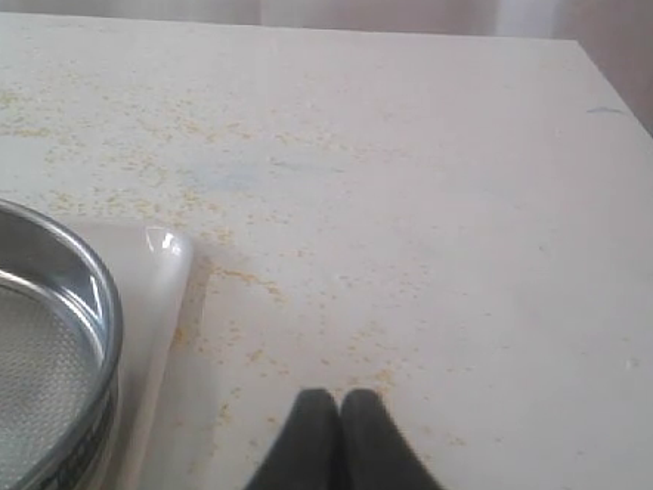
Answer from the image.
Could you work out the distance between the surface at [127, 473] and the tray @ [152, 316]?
92 millimeters
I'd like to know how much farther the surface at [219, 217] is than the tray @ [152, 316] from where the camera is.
78 millimeters
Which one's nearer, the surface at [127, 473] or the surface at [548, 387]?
The surface at [127, 473]
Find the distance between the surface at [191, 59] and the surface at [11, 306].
337 millimeters
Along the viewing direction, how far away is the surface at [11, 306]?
349 millimeters
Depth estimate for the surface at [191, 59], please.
627 millimeters
